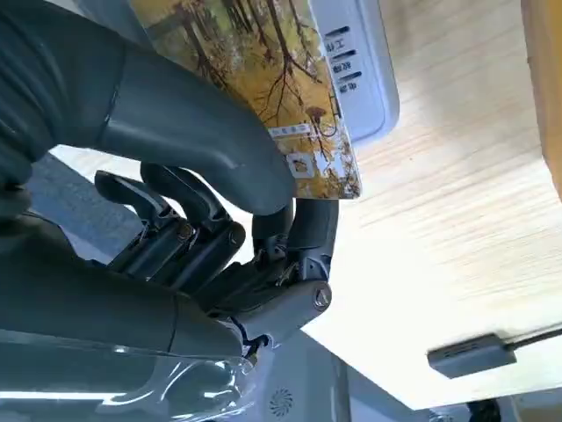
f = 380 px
Question: depth from camera for the white sensor at pixel (357, 66)
(A) 0.222 meters
(B) 0.731 meters
(C) 0.403 meters
(D) 0.123 meters
Answer: D

Question: What distance separates point (523, 64) from the camera?
(A) 0.323 meters
(B) 0.149 meters
Answer: B

Question: Estimate the camera's range to point (18, 294).
(A) 0.020 meters
(B) 0.072 meters
(C) 0.038 meters
Answer: B

Question: How much is the distance from point (45, 66) to the white sensor at pixel (357, 66)?
(A) 0.089 meters
(B) 0.136 meters
Answer: A

Question: As seen in the photo, which lies farther from the camera: point (527, 400) or point (457, 238)?
(A) point (527, 400)
(B) point (457, 238)
Answer: A

